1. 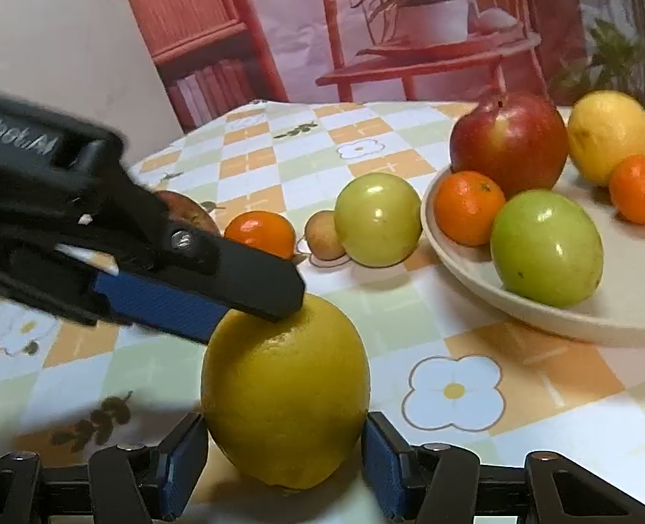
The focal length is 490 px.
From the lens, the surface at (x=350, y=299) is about 240 millimetres away.
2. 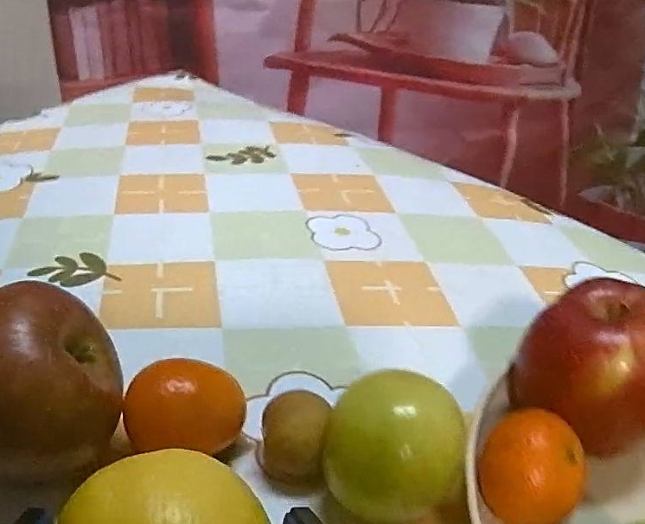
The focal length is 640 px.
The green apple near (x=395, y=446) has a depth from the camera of 177 millimetres.
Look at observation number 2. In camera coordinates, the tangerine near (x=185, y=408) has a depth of 195 millimetres.
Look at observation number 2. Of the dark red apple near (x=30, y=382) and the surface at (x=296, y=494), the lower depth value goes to the dark red apple near (x=30, y=382).
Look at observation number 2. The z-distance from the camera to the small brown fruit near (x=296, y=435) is 198 millimetres.
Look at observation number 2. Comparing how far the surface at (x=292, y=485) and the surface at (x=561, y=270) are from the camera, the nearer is the surface at (x=292, y=485).
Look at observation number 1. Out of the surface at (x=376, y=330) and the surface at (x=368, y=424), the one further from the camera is the surface at (x=376, y=330).
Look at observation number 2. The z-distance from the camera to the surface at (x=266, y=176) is 413 millimetres.
